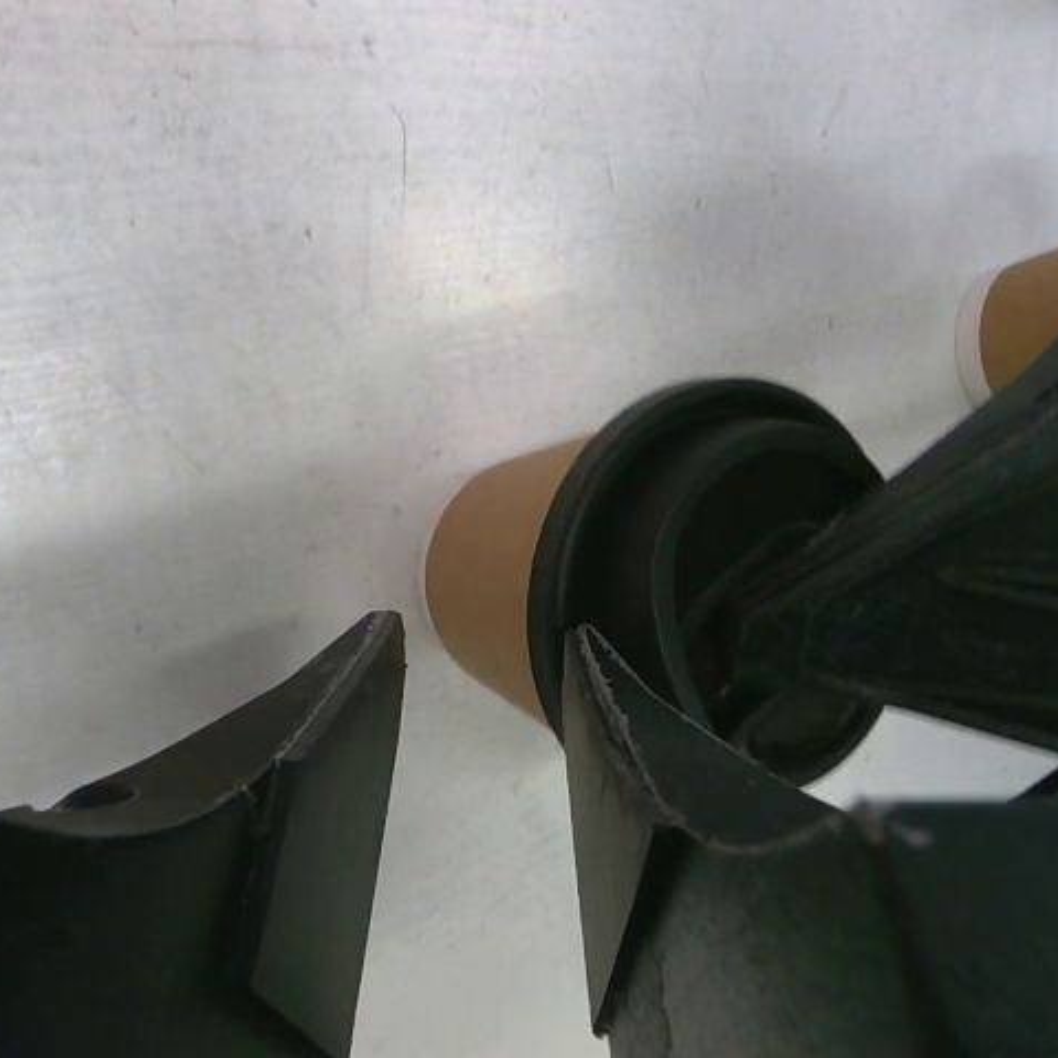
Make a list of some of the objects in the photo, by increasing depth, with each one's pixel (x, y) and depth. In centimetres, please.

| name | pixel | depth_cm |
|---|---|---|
| black plastic lid | [646, 541] | 14.7 |
| brown paper cup | [479, 556] | 20.4 |

